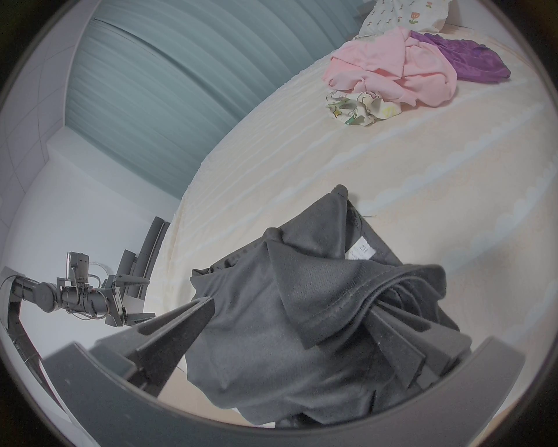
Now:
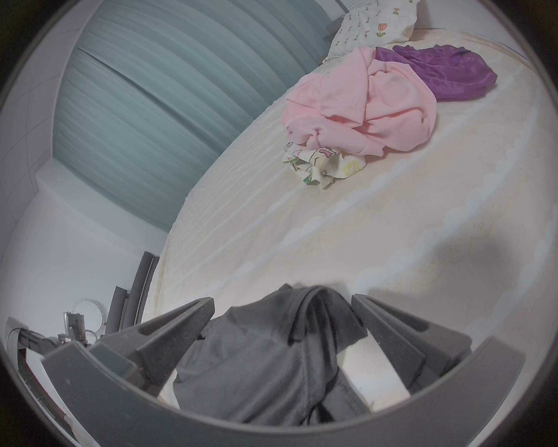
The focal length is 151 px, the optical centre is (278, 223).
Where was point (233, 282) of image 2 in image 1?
[270, 208]
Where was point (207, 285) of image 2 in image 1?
[236, 221]
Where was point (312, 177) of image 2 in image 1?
[357, 115]
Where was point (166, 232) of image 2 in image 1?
[180, 197]
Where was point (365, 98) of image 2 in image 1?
[403, 61]
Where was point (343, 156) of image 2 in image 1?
[384, 101]
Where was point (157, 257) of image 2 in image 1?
[168, 222]
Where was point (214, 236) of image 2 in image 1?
[244, 180]
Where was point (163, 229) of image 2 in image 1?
[176, 196]
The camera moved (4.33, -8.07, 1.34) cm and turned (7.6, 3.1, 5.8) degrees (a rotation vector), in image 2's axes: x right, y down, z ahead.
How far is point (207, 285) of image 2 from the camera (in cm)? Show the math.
Same point in image 1: (236, 221)
Lens distortion: too large to triangulate
Estimated depth ≈ 26.8 cm
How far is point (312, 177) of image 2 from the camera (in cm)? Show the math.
Same point in image 1: (357, 115)
Lens distortion: too large to triangulate
Estimated depth ≈ 17.7 cm
